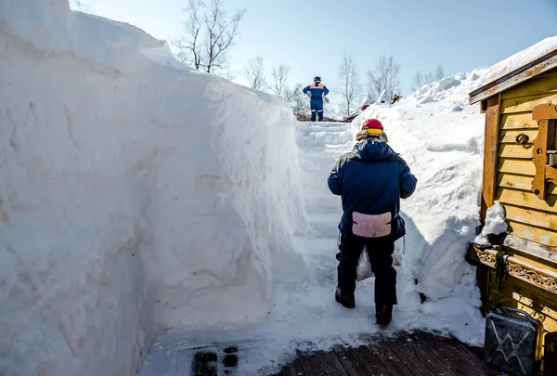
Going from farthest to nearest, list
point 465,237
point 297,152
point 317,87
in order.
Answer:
point 317,87
point 297,152
point 465,237

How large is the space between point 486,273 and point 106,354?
123 inches

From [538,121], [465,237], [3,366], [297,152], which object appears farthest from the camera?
[297,152]

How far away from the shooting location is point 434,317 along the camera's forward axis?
328cm

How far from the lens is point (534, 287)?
9.17ft

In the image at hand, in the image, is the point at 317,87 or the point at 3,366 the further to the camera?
the point at 317,87

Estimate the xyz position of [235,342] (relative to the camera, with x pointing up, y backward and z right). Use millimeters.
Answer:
(-1245, -2934, -349)

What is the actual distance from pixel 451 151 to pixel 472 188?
1227 millimetres

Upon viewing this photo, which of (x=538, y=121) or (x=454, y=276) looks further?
(x=454, y=276)

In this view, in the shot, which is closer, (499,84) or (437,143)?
(499,84)

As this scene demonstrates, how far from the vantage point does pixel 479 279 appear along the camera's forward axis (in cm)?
332

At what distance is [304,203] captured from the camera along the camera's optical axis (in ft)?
18.4

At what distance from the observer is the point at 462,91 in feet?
24.8

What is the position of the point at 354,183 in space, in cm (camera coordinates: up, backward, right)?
(4, -323, 67)

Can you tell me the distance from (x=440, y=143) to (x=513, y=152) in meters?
1.99

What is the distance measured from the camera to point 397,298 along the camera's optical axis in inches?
141

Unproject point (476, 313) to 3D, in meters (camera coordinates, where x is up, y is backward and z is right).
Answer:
(-1.12, -3.24, 1.77)

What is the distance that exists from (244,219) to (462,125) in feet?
12.6

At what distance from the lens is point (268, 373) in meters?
2.58

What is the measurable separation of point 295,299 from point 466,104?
4957mm

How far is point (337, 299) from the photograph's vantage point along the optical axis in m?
3.50

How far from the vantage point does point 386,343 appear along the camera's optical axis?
295 centimetres

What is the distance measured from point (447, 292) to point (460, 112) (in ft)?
12.7
